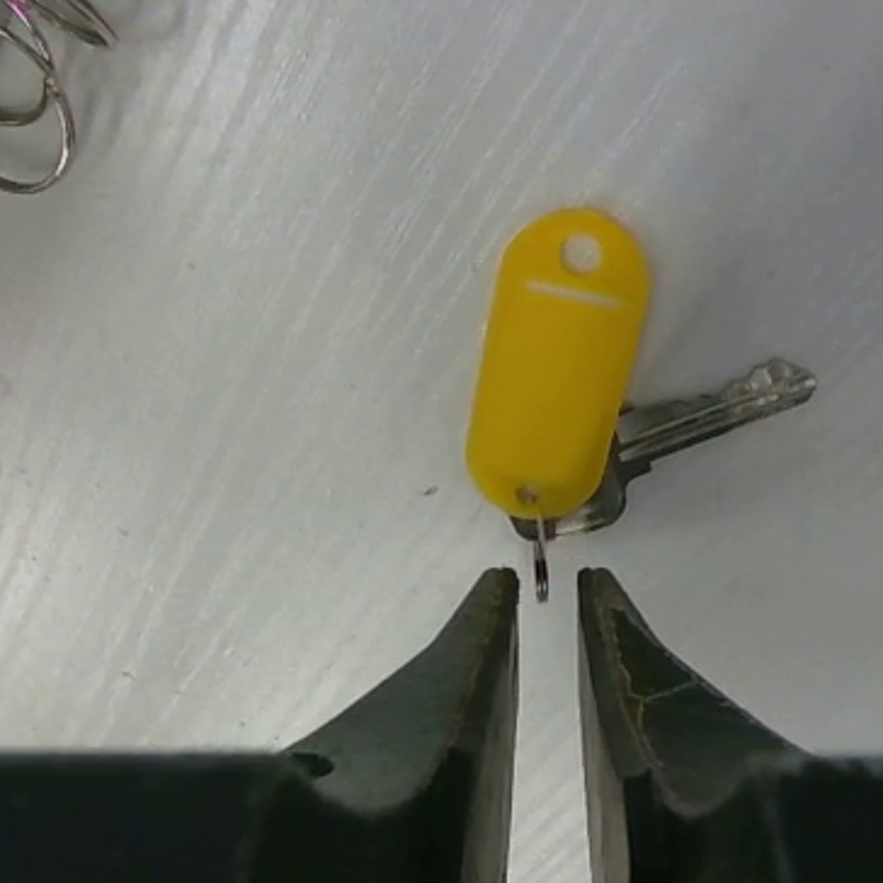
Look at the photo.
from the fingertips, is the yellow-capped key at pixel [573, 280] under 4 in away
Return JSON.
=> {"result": true}
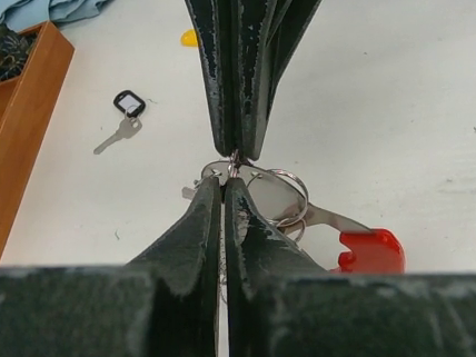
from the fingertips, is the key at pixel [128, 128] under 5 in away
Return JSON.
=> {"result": false}
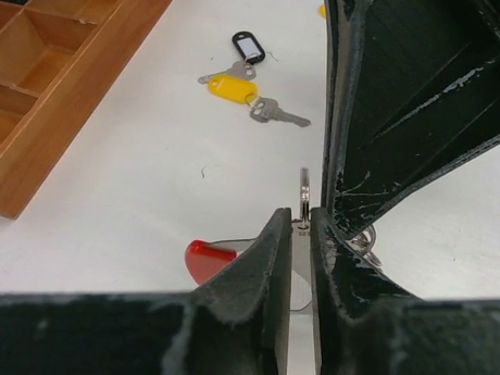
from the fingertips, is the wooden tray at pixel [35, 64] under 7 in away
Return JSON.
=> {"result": false}
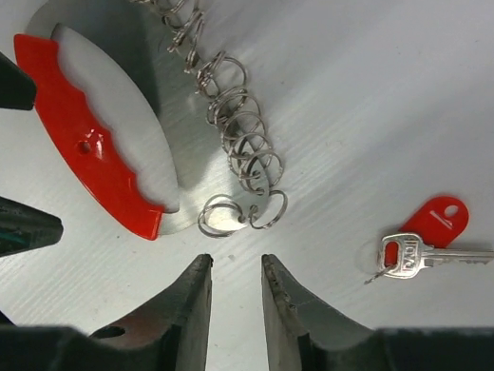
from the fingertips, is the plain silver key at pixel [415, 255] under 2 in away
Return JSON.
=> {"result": false}
